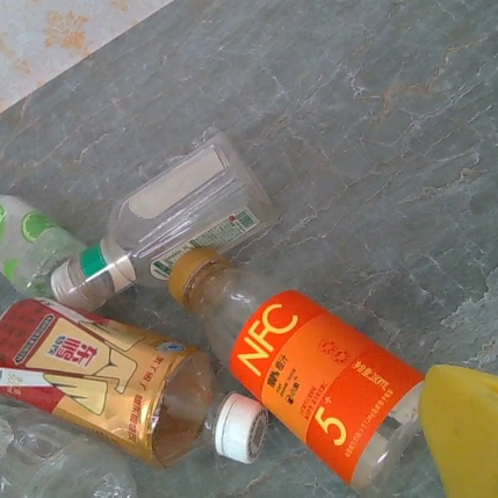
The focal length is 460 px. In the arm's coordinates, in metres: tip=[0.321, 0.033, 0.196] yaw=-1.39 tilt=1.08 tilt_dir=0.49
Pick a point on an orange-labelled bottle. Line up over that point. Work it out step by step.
Orange-labelled bottle: pixel (341, 392)
Going straight down, the gripper lands at: (341, 437)
Gap right in the image ≈ 0.003 m
Gap up in the image ≈ 0.017 m
Image right, in the arm's axes = (cos(yaw), sin(yaw)) = (cos(-1.39), sin(-1.39)) = (0.180, -0.984)
Image up, in the arm's axes = (-sin(yaw), cos(yaw)) = (0.984, 0.180)
Move = gap right · image right + gap up · image up = 0.003 · (0.180, -0.984) + 0.017 · (0.984, 0.180) = (0.017, 0.000) m
New position = tip + move = (0.321, 0.033) + (0.017, 0.000) = (0.338, 0.033) m
Length of the move = √(0.017² + 0.000²) = 0.017 m
Already lined up (within 0.02 m)? 0.017 < 0.02, so yes
